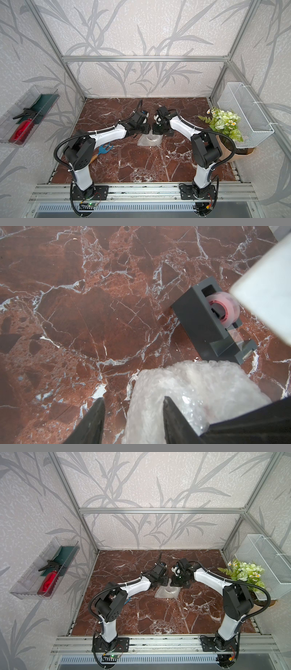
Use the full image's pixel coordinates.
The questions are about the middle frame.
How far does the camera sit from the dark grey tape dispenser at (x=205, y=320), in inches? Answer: 7.1
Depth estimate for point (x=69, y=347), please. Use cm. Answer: 15.6
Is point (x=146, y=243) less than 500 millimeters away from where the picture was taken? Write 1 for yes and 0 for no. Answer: 1
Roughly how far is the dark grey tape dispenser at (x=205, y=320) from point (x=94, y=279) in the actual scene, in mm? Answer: 177
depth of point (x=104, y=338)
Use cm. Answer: 17.4
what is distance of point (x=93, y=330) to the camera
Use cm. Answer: 17.1
